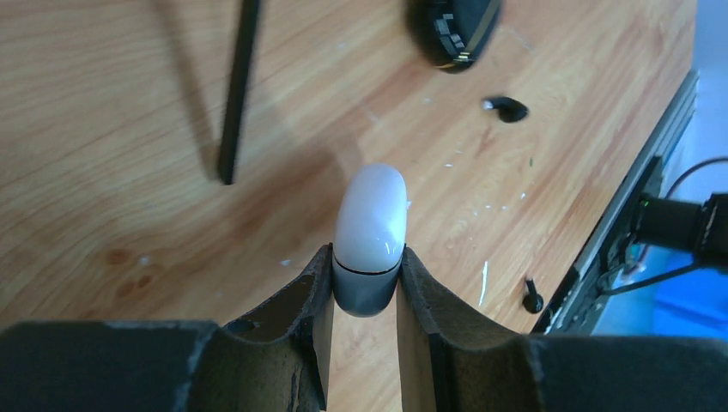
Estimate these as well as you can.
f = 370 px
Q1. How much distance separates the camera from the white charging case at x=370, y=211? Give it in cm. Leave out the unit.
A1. 11.5

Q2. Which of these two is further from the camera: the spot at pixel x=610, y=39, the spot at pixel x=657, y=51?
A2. spot at pixel x=657, y=51

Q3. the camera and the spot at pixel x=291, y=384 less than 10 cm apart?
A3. yep

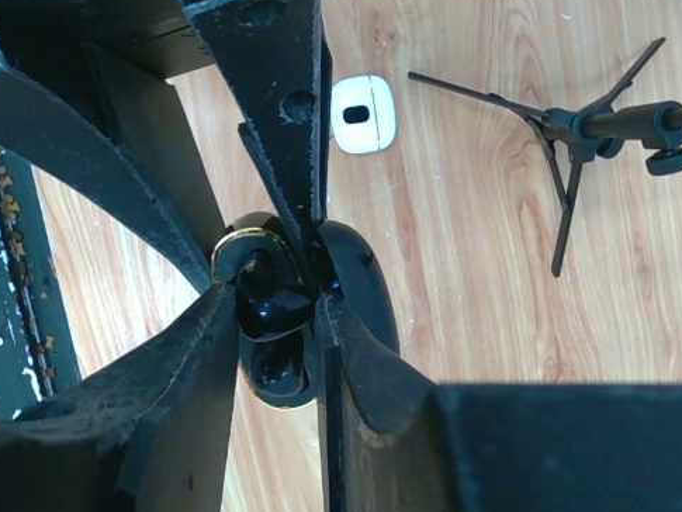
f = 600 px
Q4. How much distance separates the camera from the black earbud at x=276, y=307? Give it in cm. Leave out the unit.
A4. 13.9

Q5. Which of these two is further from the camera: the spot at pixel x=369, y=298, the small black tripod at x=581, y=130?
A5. small black tripod at x=581, y=130

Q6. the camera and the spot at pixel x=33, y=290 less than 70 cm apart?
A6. yep

